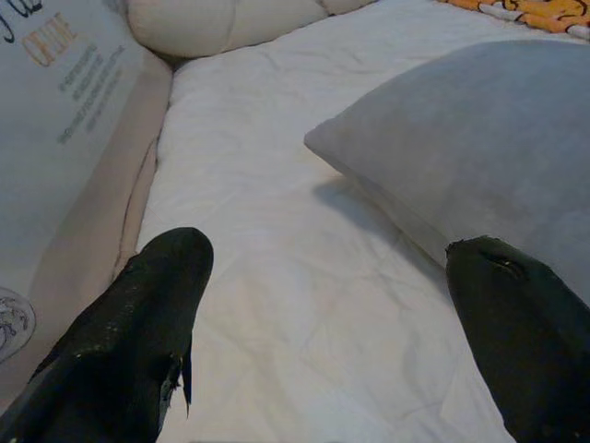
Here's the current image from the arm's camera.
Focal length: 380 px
what is distance of the point at [238, 226] to the camera Answer: about 0.444 m
Tell me the distance between the camera and the point at [390, 300]. Answer: about 0.323 m
If I drew a straight line from the point at [92, 183] to the point at [238, 226], how long would it be? Answer: about 0.216 m
Can you see whether the point at [531, 306] or the point at [327, 267] is farther from the camera? Answer: the point at [327, 267]
How far away from the viewer does the point at [516, 67] sit? Answer: about 0.283 m
